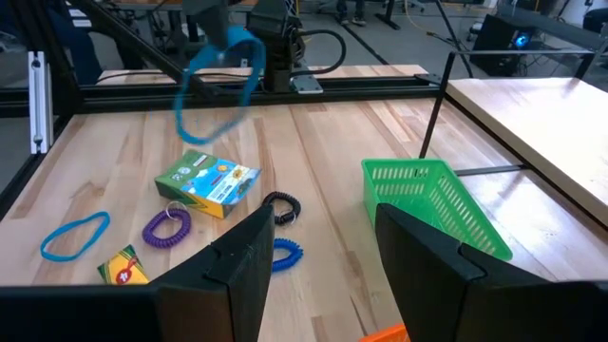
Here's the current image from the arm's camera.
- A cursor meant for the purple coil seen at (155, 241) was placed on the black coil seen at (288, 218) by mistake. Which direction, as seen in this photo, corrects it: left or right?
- Left.
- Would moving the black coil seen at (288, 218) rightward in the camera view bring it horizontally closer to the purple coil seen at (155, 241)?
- No.
